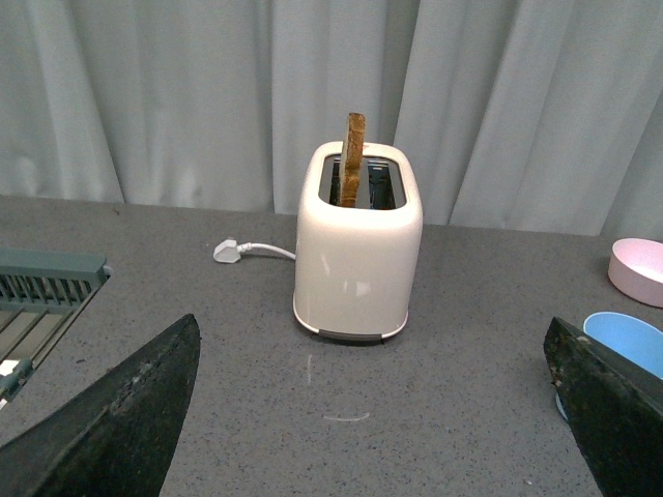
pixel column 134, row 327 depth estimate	48.4 centimeters
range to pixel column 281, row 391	41.8 centimeters
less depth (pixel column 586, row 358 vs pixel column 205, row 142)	Pixel column 586, row 358
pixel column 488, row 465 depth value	36.7 centimeters
